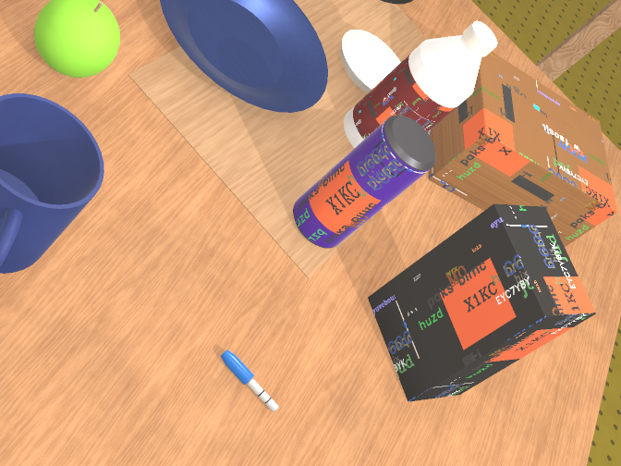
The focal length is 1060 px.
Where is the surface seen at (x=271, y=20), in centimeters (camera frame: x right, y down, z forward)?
(-3.8, -20.7, 103.2)

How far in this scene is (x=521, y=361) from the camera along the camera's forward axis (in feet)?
3.309

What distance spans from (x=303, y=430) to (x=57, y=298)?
0.210m

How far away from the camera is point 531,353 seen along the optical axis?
40.34 inches

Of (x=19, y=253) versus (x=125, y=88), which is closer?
(x=19, y=253)

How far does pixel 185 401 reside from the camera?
2.439 feet

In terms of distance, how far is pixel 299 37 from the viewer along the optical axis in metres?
1.035

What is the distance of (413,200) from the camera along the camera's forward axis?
1.037m

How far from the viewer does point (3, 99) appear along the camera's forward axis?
0.672 m

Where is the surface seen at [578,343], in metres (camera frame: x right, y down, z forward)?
(0.277, 0.114, 1.084)

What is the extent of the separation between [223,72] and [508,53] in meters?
0.505

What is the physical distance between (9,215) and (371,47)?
0.560 metres

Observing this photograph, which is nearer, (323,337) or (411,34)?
(323,337)

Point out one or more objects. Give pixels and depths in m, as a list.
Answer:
- can [364, 181]: 0.849 m
- mug [29, 165]: 0.739 m
- box [480, 301]: 0.827 m

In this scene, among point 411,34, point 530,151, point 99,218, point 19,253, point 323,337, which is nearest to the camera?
point 19,253

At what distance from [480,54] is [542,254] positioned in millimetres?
214

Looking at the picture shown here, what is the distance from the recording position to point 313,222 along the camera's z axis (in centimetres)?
89.2

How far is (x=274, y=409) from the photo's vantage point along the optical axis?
0.780m
